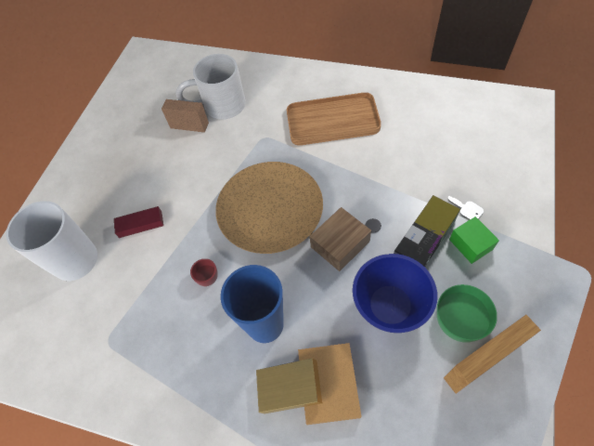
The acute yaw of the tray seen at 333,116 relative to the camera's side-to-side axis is 7°.
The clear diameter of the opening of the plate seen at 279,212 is 15.2 cm.
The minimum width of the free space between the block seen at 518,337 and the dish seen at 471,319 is 0.7 cm.
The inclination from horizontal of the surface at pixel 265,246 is 24°.
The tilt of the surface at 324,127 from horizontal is 0°.
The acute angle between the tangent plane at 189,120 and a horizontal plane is 90°.
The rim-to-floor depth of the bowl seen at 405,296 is 4.5 cm.
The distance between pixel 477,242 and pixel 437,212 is 6.3 cm.
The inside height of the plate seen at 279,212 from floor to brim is 1.2 cm.
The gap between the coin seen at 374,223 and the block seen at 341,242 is 1.1 cm.
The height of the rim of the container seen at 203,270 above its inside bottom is 1.4 cm.
